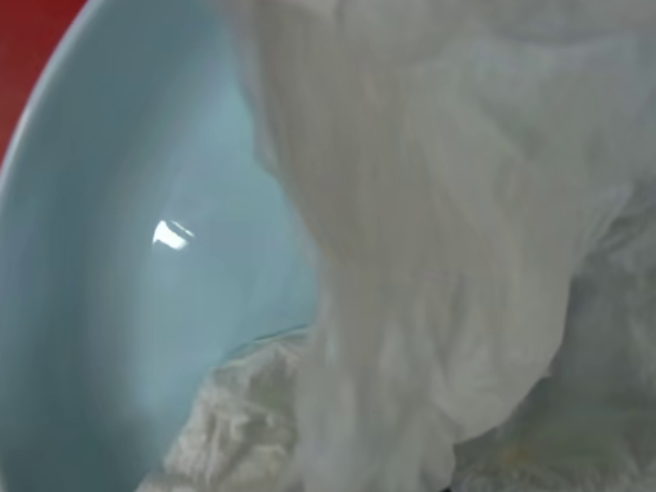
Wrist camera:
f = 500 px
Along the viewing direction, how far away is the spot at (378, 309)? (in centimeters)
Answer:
I'd estimate 9.6 cm.
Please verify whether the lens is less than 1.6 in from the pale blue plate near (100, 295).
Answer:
no
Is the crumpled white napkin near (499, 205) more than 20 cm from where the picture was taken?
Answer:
no
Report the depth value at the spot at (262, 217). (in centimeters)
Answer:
Depth: 9.4 cm.
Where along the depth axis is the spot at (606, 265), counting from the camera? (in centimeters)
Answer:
About 9.9 cm from the camera.
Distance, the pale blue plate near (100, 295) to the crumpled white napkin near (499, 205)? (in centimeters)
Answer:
Looks like 7.7 cm.
